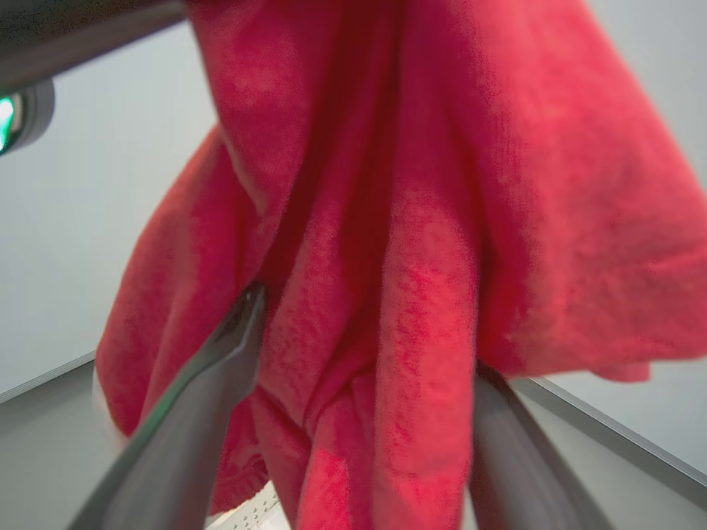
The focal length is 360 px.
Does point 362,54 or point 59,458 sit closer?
point 362,54

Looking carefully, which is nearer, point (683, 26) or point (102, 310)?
point (683, 26)

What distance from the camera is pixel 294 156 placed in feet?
0.265

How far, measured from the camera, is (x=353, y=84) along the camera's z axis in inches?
3.00

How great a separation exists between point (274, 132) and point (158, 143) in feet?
1.674

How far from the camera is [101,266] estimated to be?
0.507 m

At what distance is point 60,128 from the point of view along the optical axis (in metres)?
0.406

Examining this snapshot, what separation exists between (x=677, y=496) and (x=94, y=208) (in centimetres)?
99.0

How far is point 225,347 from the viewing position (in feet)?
0.265

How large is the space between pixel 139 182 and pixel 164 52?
17.6 centimetres

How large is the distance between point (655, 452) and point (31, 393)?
1008 millimetres

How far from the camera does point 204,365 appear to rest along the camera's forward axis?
0.248 ft

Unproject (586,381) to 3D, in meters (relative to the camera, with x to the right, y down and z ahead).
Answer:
(0.368, 0.185, 0.594)

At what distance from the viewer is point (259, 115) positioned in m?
0.073

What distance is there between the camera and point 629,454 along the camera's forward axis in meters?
0.594

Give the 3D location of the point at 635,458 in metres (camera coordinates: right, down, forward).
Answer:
(0.450, 0.309, 0.592)

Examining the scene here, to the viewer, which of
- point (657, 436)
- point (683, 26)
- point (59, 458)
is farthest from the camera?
point (657, 436)

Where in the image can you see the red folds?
(415,221)
